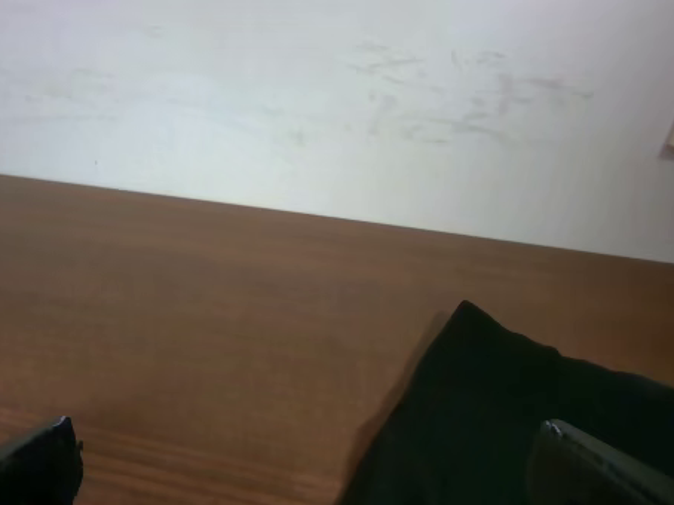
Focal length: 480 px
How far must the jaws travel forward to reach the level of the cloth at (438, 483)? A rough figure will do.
0.13 meters
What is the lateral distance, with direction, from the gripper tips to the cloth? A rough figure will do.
0.08 meters to the right
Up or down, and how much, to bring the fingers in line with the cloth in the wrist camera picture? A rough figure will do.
0.16 meters down
